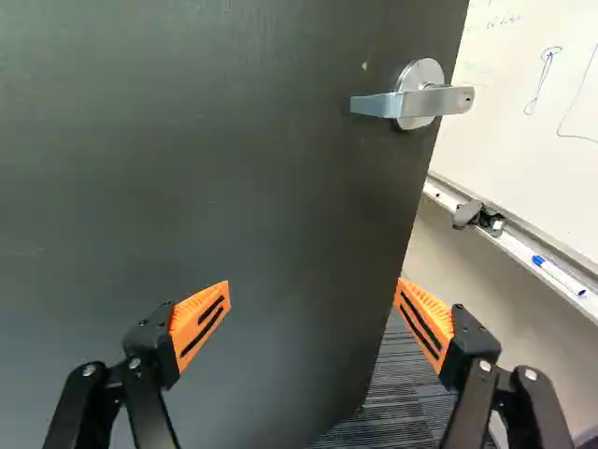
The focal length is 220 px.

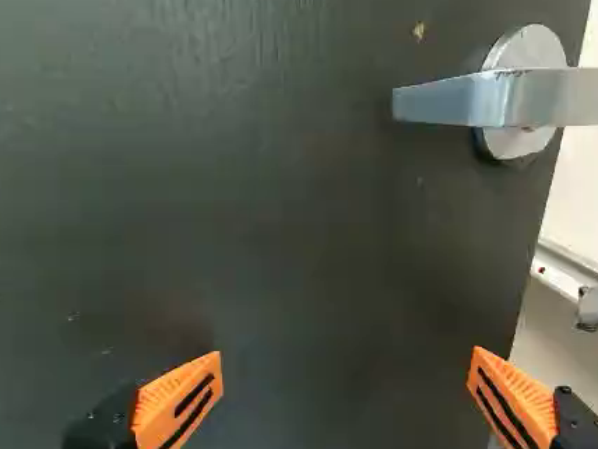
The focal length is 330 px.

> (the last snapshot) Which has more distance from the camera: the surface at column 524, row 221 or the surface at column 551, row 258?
the surface at column 551, row 258
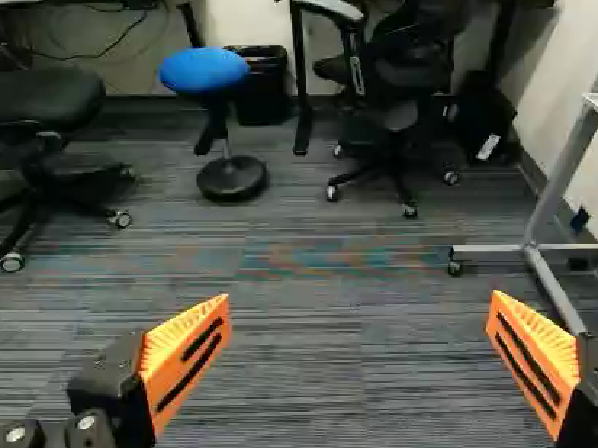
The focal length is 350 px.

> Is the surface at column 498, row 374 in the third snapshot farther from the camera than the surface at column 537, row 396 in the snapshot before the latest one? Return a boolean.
true
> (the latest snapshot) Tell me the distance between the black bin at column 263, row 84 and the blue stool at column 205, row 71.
around 820 mm
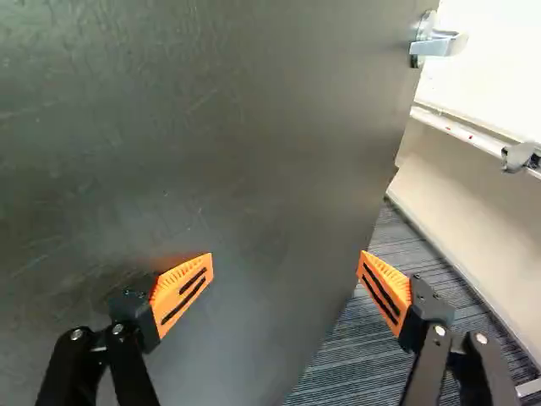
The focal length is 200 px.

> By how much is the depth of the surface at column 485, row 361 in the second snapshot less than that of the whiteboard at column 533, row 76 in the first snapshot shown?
390 mm
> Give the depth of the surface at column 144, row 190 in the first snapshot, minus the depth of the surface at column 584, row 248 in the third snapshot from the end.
-448 mm
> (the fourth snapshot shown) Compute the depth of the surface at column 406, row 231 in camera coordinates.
around 1316 mm
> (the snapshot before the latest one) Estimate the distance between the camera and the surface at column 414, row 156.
around 1862 mm
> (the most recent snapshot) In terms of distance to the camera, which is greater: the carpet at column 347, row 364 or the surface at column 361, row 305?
the surface at column 361, row 305
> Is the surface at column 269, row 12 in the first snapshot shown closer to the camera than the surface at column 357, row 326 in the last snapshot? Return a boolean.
true
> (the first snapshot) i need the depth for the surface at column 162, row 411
around 85 mm
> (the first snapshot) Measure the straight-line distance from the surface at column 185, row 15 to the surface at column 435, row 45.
around 282 mm
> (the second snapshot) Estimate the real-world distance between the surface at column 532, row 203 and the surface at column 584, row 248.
around 602 mm
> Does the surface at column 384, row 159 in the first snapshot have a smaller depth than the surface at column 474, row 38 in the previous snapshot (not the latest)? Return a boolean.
true
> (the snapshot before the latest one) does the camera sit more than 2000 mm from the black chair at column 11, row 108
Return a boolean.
false
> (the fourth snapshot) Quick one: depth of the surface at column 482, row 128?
around 767 mm
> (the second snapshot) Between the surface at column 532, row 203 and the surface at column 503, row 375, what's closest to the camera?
the surface at column 503, row 375
